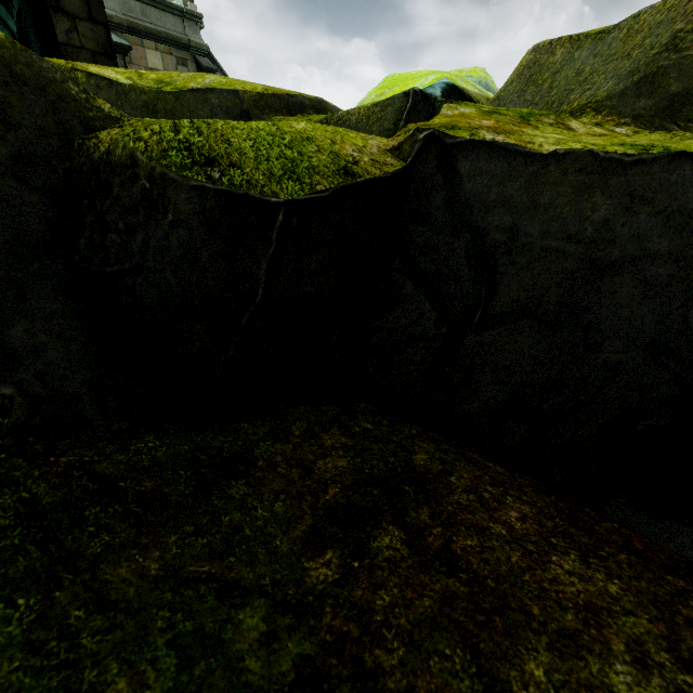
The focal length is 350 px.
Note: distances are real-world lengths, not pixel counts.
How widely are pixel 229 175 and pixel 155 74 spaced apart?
2374 mm

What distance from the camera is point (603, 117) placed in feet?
5.83

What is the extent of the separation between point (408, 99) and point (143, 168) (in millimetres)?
1484

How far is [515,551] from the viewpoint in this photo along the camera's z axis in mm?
902

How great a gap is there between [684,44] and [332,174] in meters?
1.78

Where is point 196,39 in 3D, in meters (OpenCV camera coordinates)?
(-6.25, -12.79, 14.44)

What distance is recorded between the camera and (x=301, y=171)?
1.06 m

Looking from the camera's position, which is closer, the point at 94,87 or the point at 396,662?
the point at 396,662

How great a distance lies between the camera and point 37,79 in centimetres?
93

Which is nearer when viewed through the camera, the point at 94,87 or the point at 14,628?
the point at 14,628

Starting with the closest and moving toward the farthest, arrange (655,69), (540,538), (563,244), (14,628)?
(14,628), (540,538), (563,244), (655,69)

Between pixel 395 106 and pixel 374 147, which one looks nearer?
pixel 374 147

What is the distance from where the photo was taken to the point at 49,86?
0.95m

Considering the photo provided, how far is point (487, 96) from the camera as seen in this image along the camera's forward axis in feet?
11.2

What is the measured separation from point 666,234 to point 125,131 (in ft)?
6.09

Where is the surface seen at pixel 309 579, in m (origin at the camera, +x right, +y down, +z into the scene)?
(-0.09, 0.55, 0.82)

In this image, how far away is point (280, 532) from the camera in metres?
0.94

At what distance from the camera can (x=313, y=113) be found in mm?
2779

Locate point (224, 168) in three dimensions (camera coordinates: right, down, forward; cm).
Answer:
(-36, -52, 101)

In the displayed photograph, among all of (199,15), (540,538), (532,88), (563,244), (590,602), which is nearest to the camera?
(590,602)

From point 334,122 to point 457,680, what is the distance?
8.30 feet

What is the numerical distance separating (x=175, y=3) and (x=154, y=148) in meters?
18.9

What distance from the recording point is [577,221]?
4.20ft
